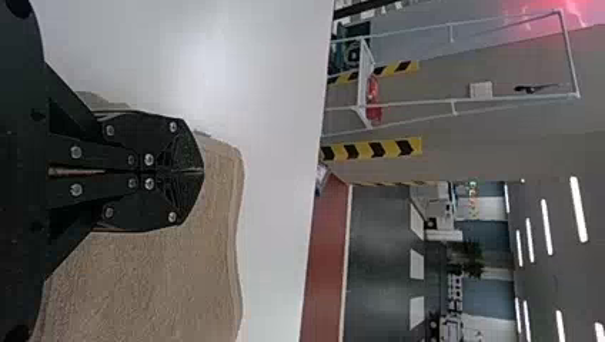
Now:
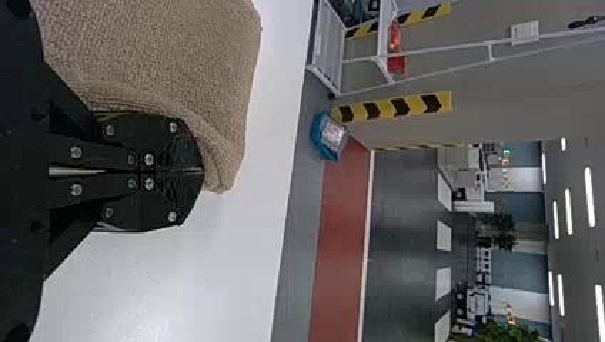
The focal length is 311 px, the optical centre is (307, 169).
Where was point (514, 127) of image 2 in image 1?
[476, 169]
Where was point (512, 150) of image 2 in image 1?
[479, 182]
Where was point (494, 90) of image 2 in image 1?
[458, 138]
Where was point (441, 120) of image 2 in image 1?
[413, 162]
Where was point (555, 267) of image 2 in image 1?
[521, 294]
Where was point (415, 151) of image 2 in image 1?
[390, 186]
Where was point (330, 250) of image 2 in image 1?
[311, 282]
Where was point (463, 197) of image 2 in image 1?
[434, 226]
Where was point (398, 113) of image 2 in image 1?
[375, 155]
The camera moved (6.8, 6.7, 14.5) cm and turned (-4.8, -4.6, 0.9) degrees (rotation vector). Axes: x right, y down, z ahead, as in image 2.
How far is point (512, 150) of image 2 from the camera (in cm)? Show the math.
In image 1: (479, 182)
Lens distortion: small
With the camera's turn undone = (479, 182) rotated by (4.8, 4.6, -0.9) degrees = (513, 153)
Disparity in y = 153 − 150 = 3 px, too small to triangulate
Depth ≈ 1178.8 cm
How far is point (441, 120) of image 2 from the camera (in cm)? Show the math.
In image 1: (413, 162)
Lens distortion: small
With the camera's turn undone = (413, 162) rotated by (4.8, 4.6, -0.9) degrees = (442, 133)
Disparity in y = 133 − 120 = 13 px
Pixels from centre = 133 − 169 = -36 px
Depth = (focal length × move down − pixels from centre × move ahead) ÷ disparity = (311 × 6.7 − (-36) × 14.5) ÷ 13 = (2083.7 − (-522)) ÷ 13 = 2605.7 ÷ 13 = 200.4 cm
